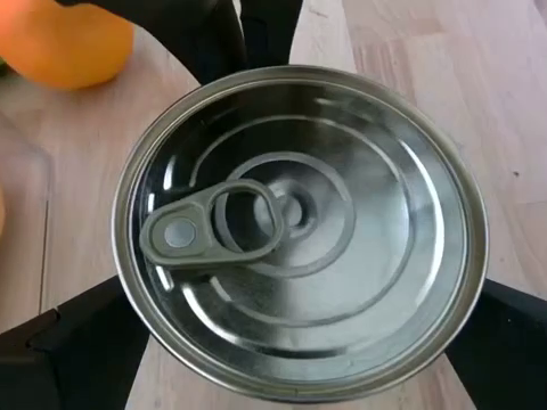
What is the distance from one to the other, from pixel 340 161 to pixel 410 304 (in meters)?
0.04

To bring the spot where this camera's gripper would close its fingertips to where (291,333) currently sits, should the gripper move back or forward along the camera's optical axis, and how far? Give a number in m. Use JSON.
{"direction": "back", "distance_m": 0.028}

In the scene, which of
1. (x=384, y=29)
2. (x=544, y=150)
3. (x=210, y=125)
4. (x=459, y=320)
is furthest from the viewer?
(x=384, y=29)

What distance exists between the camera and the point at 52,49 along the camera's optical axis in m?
0.19

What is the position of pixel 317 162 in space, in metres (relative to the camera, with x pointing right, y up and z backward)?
(0.012, 0.011, -0.100)

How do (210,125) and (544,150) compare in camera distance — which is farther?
(544,150)

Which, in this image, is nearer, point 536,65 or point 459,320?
point 459,320

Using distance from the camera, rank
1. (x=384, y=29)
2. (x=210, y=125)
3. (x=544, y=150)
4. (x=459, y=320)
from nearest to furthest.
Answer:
1. (x=459, y=320)
2. (x=210, y=125)
3. (x=544, y=150)
4. (x=384, y=29)

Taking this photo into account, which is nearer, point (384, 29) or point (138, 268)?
point (138, 268)

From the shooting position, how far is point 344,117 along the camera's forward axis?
9.8cm

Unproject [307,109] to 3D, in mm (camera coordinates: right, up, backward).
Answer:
(9, 25, -100)

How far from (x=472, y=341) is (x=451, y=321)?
17 millimetres

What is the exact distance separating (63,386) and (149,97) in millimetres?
205

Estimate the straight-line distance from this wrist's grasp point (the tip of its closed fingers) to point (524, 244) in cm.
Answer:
11.2

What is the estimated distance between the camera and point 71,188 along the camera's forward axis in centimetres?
21.4

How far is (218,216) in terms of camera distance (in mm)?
92

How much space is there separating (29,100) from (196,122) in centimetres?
22.4

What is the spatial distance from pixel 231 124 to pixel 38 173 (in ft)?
0.61

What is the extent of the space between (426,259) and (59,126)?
0.24m

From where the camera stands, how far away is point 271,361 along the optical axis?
7.8cm

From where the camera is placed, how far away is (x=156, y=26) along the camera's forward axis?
0.09m

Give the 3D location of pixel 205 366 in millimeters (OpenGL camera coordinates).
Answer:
(-14, -33, -75)

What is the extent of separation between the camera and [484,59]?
20.3cm

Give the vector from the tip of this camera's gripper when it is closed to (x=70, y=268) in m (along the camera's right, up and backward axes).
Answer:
(-0.113, -0.013, -0.081)

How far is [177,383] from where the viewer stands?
0.16 metres

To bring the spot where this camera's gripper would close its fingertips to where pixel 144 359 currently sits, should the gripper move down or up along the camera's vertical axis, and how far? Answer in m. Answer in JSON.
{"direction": "down", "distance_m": 0.050}

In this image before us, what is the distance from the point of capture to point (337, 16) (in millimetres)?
237
